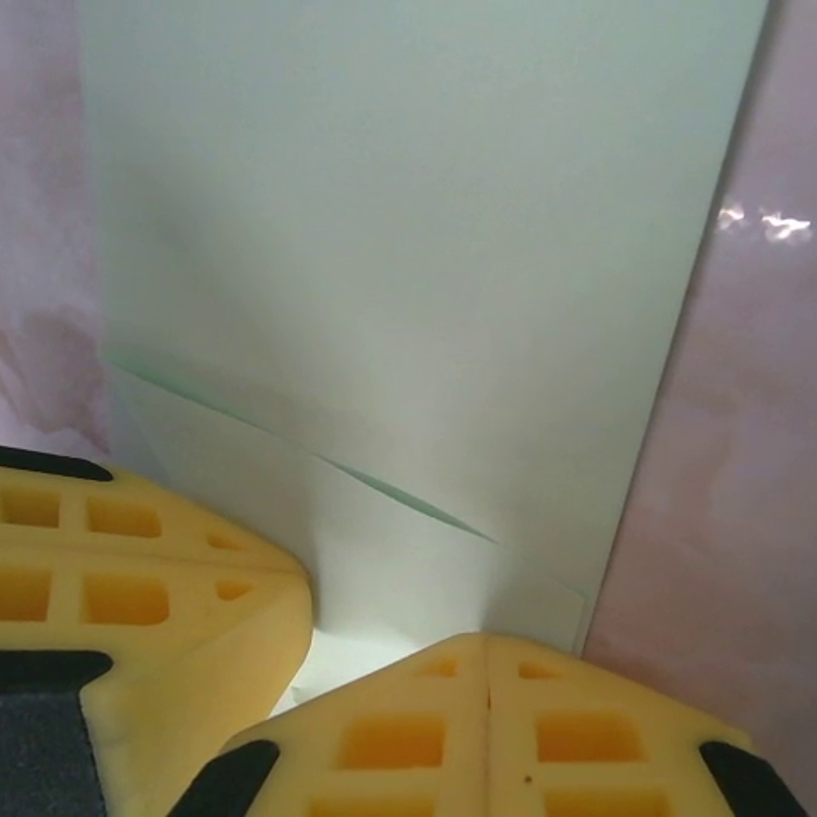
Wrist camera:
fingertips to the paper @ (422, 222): 8 millimeters left, 59 millimeters up, 9 millimeters forward
